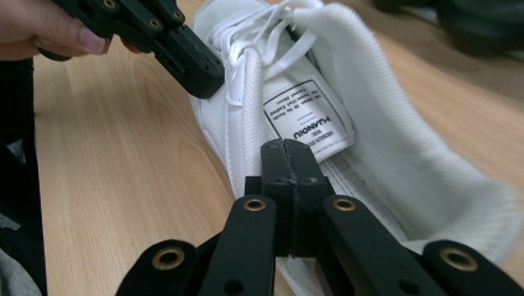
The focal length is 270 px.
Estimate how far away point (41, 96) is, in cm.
31.1
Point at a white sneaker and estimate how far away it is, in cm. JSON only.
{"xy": [310, 90], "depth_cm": 14.8}
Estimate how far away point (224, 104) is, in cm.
15.8
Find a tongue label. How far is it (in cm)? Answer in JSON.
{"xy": [303, 116], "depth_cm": 14.2}
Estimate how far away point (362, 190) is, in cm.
15.8
